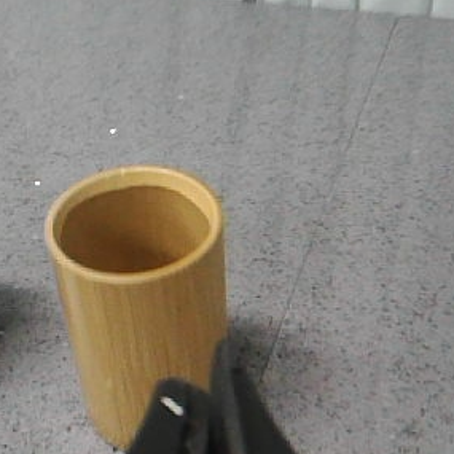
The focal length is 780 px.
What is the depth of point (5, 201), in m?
0.59
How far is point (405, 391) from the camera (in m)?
0.43
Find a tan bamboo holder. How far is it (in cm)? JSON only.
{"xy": [134, 233], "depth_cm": 40.2}
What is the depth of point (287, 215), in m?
0.55
